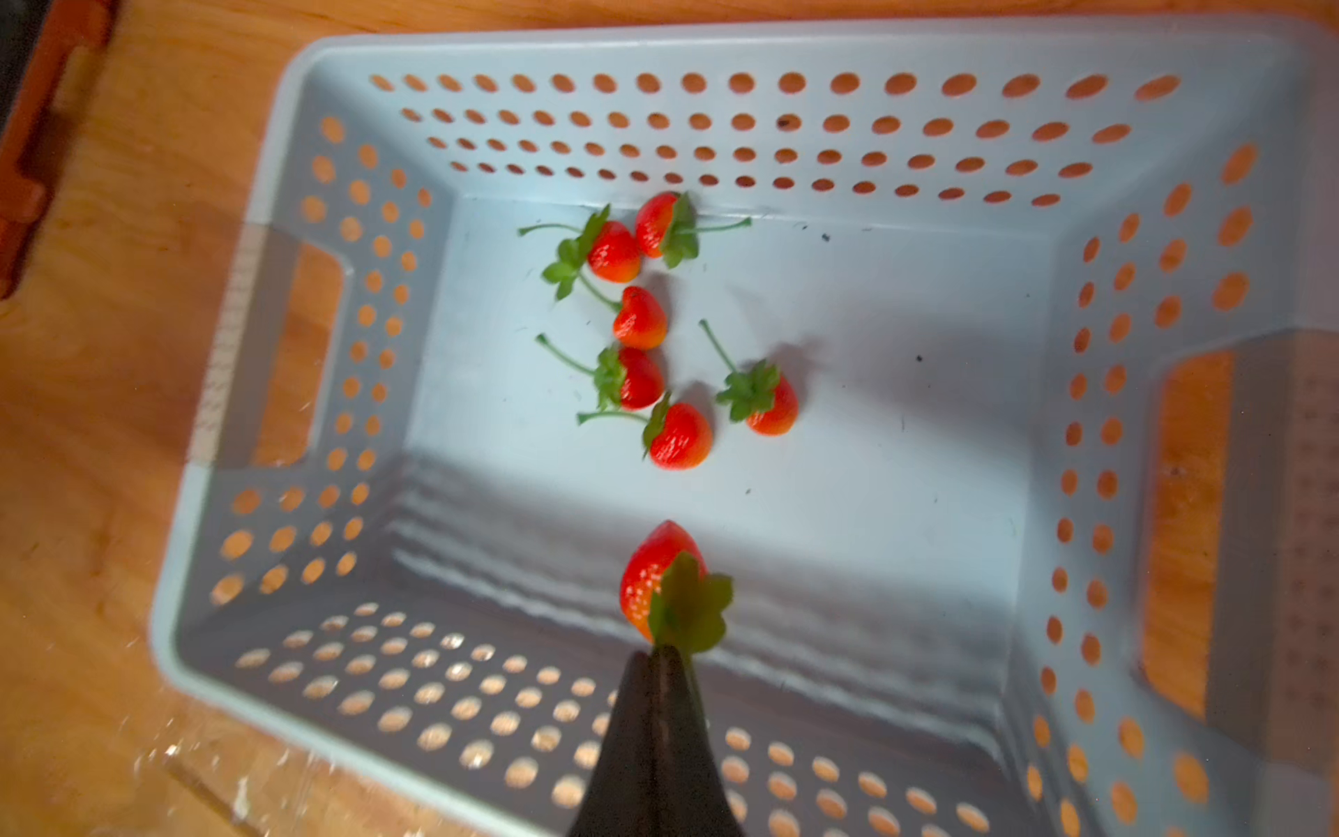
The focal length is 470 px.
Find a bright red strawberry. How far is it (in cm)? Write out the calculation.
Position in the image: (616, 259)
Opposite edges: (592, 243), (640, 262)
Apparent size = √((640 − 592)² + (262 − 243)²) = 52 px
Physical size ≈ 2.2 cm
Distance = focal length × physical size / apparent size = 470 × 2.2 / 52 = 19.9 cm
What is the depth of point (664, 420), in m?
0.195
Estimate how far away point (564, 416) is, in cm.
21.9
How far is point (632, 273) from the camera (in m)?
0.209
